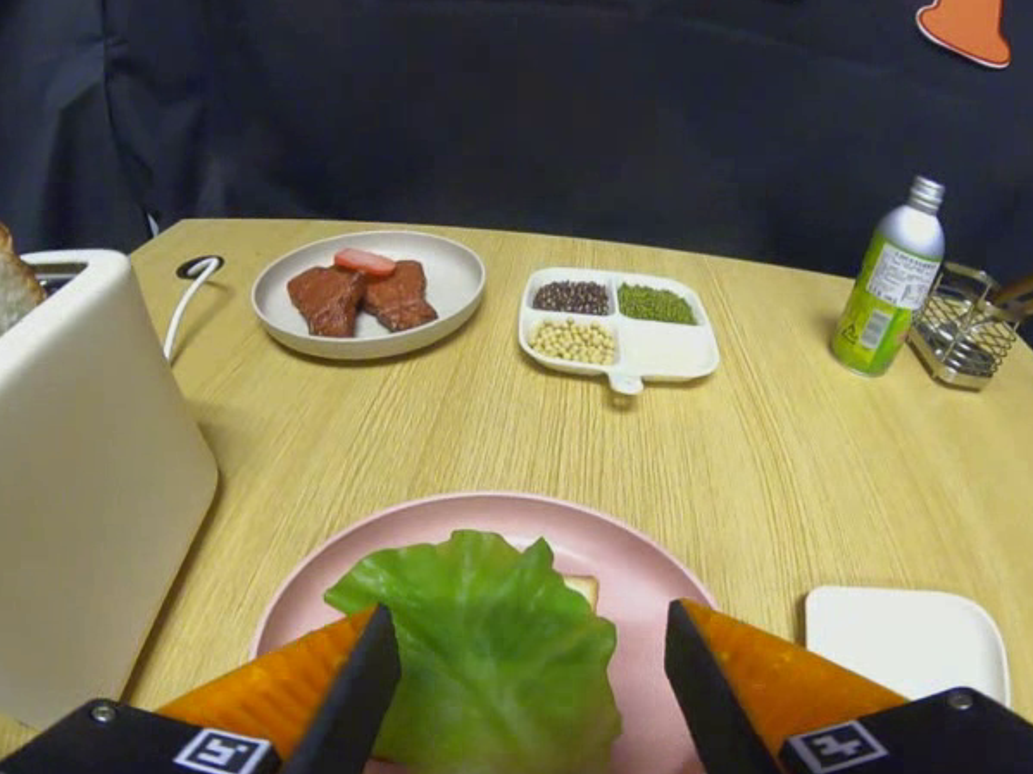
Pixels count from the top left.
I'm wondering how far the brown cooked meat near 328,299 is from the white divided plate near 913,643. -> About 0.482m
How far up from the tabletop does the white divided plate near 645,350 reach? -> About 0.019m
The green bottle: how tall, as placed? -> About 0.187m
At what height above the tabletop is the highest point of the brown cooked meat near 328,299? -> About 0.035m
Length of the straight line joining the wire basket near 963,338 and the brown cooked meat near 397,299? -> About 0.512m
